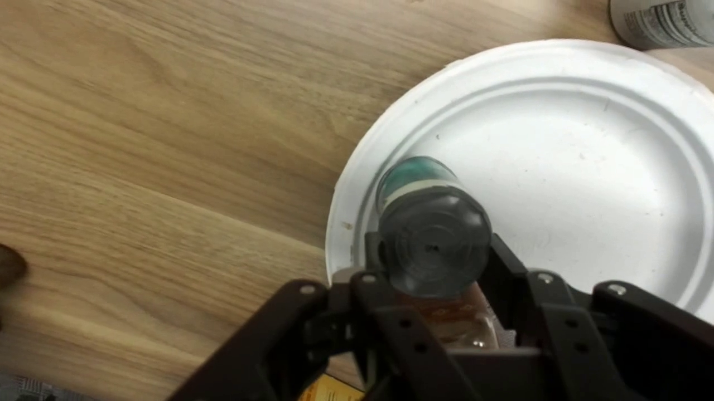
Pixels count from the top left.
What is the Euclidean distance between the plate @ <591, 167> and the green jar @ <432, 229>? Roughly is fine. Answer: 5 inches
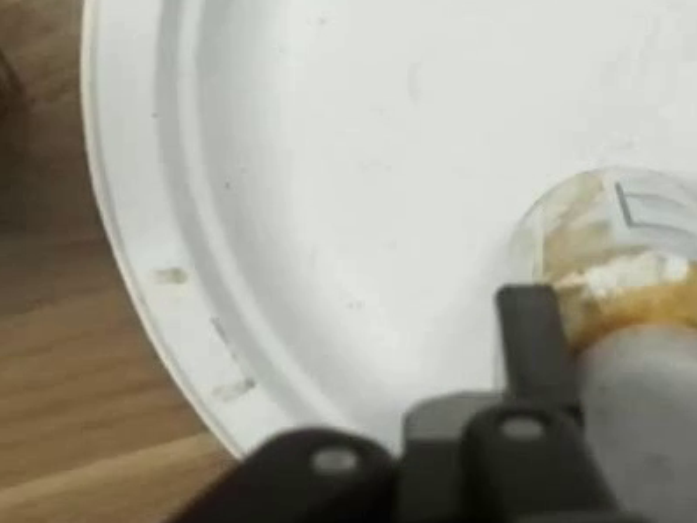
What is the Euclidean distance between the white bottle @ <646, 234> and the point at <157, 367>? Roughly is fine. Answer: 5 inches
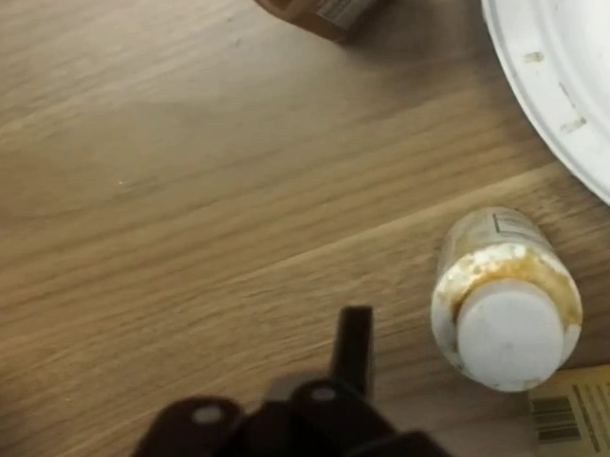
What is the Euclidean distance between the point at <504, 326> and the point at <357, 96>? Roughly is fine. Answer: 5 inches
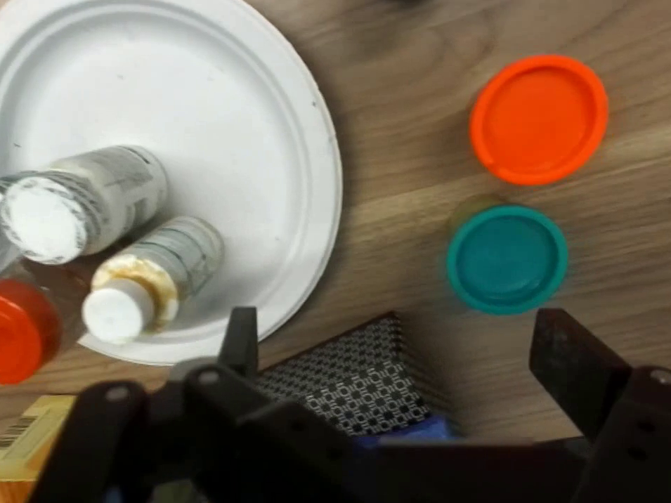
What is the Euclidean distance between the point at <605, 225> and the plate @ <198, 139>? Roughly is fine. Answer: 9 inches
